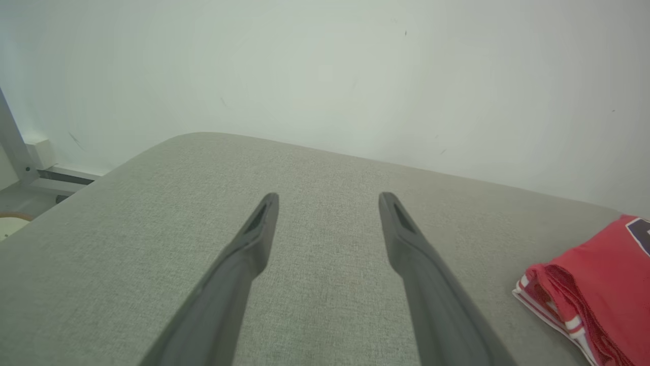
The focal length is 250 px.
Depth-wise, the point at (115,269) or the point at (497,93): which comes first? Tell me briefly.
Answer: The point at (115,269), I think.
What's farther from the viewpoint: the point at (548,275) or the point at (515,198)? Answer in a sentence.
Answer: The more distant is the point at (515,198).
depth of the point at (240,286)
Use meters. Answer in a sentence.
Answer: I'd estimate 0.073 m.
which one is more distant the point at (430,95) or the point at (246,281)
Tell me briefly.
Answer: Looks like the point at (430,95).
Using depth, how far is the point at (548,275) from the point at (115,269) in meters? Tell me briefly.
Answer: Around 0.397 m.
Can you estimate how far the point at (515,198) is from the point at (497,93) in meters? Tell me briefly.
Answer: Looks like 0.283 m.
